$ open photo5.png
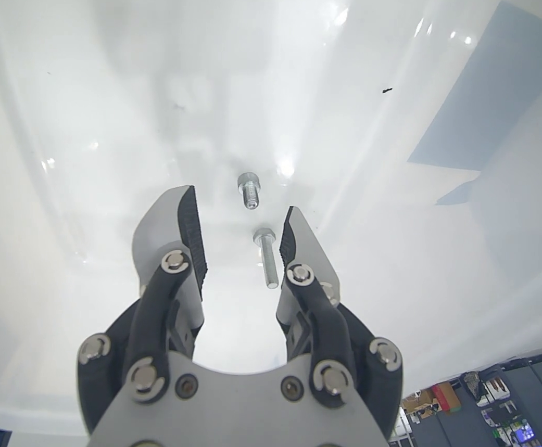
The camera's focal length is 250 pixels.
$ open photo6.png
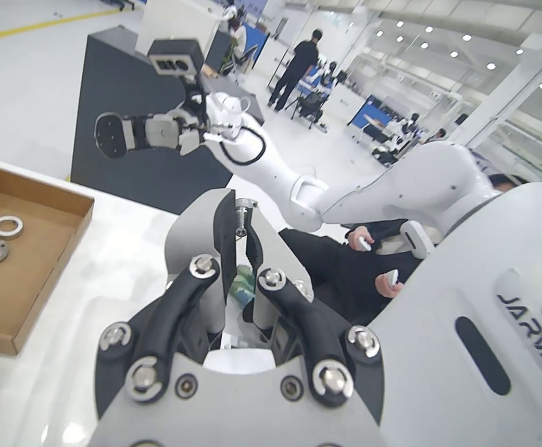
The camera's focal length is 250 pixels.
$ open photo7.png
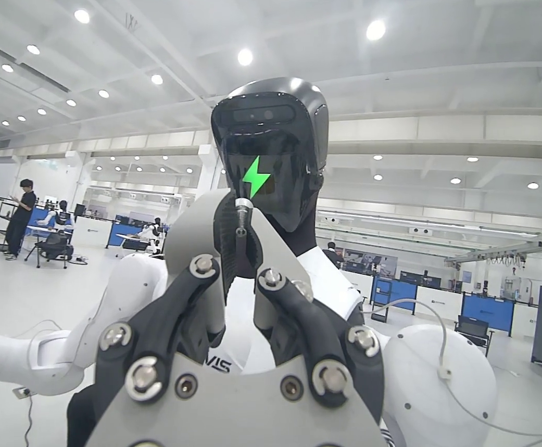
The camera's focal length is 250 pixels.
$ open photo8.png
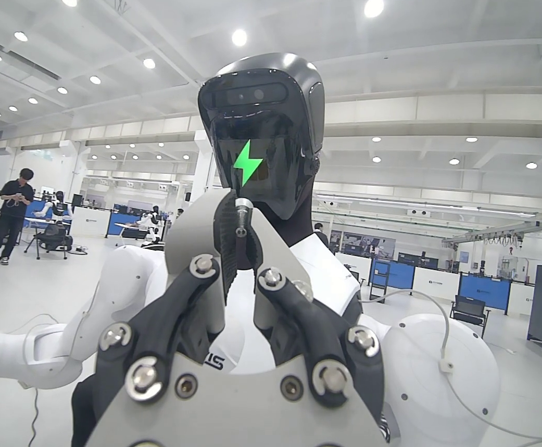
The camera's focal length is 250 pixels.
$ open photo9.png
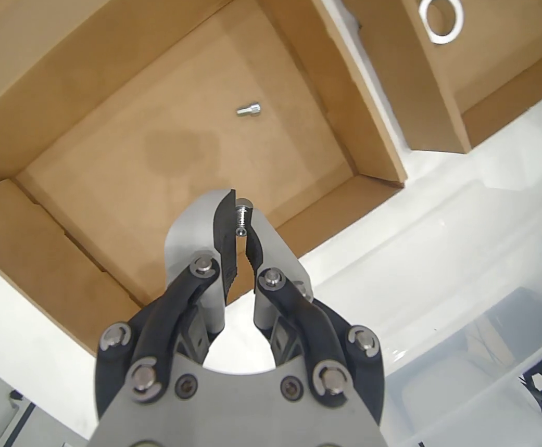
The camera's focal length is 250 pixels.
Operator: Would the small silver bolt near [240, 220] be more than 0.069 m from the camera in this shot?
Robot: yes
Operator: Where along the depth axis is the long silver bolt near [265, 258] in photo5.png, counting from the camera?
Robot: 0.165 m
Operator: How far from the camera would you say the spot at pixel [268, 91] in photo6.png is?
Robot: 5.135 m
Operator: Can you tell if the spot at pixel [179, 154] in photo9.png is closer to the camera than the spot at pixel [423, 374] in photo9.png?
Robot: yes
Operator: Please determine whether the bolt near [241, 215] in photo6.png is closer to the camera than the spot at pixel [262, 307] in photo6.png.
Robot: no
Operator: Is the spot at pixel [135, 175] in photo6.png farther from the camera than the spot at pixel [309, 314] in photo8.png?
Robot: yes
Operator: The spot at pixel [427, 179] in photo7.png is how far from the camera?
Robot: 6.845 m
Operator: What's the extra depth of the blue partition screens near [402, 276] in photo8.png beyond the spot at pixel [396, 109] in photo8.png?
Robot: 1.622 m
